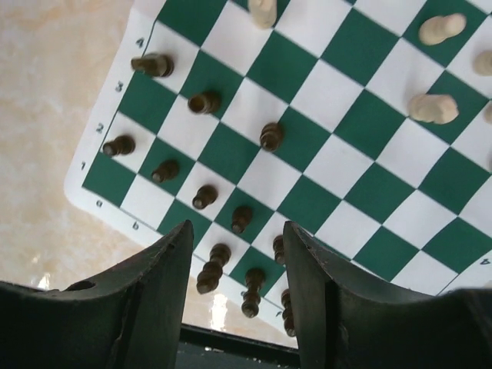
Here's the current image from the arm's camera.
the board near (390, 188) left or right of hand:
right
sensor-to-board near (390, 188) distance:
22.2 centimeters
